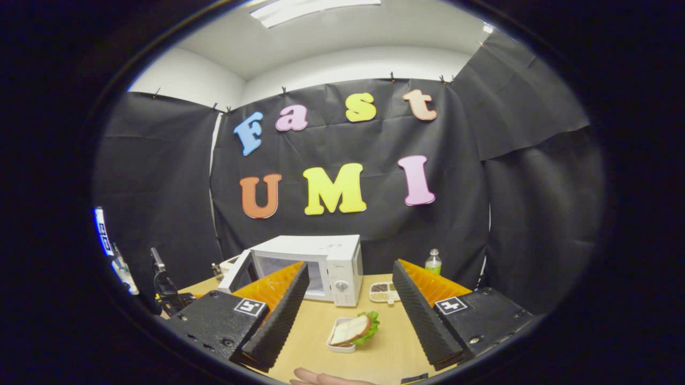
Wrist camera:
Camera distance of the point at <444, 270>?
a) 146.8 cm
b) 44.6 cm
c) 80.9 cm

c

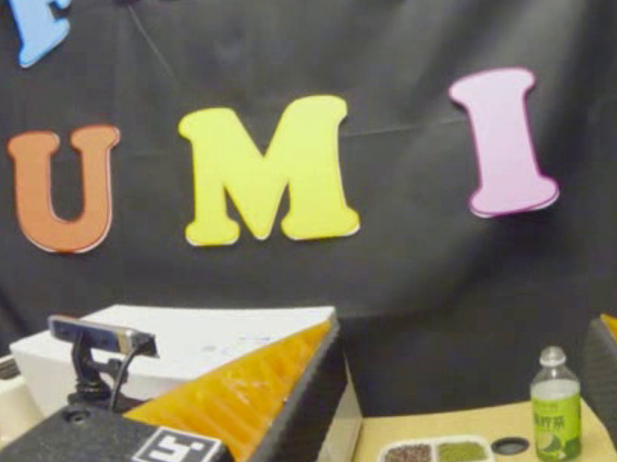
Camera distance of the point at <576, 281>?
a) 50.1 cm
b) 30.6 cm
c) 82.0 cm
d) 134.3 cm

c

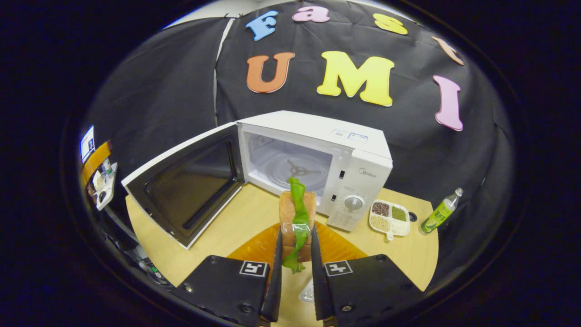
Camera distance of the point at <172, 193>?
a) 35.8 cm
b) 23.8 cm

b

